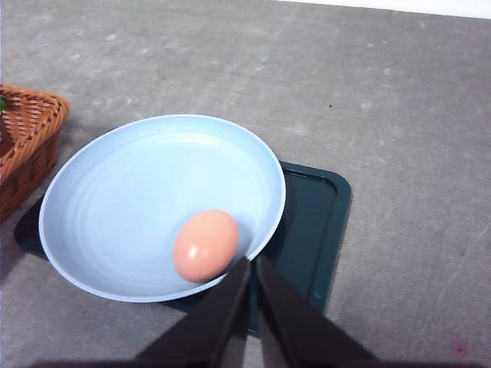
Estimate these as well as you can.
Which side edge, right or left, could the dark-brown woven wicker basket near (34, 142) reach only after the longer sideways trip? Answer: Right
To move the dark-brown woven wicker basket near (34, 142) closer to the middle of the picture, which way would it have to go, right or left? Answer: Right
